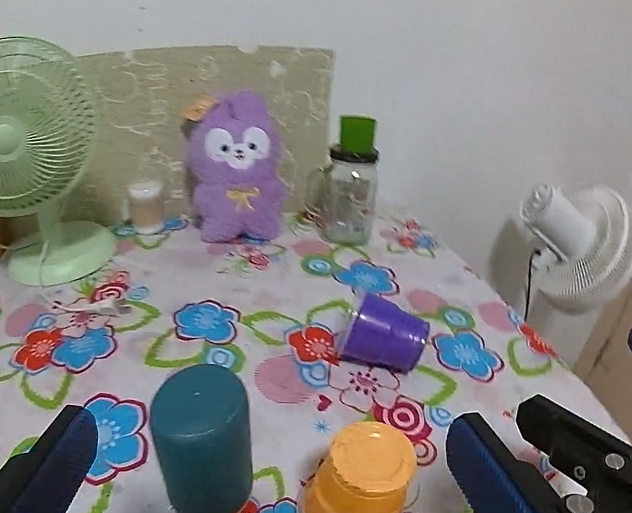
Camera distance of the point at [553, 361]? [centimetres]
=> Roughly 42.3 centimeters
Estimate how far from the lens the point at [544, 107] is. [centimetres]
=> Roughly 79.7 centimeters
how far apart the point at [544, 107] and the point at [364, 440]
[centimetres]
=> Roughly 86.6 centimeters
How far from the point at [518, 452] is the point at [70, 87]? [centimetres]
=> Roughly 56.3 centimeters
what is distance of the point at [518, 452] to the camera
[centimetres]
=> Roughly 31.0 centimeters
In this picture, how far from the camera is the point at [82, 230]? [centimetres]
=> Roughly 56.8 centimeters
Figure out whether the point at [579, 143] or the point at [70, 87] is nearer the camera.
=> The point at [70, 87]
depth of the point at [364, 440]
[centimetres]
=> Roughly 23.0 centimeters
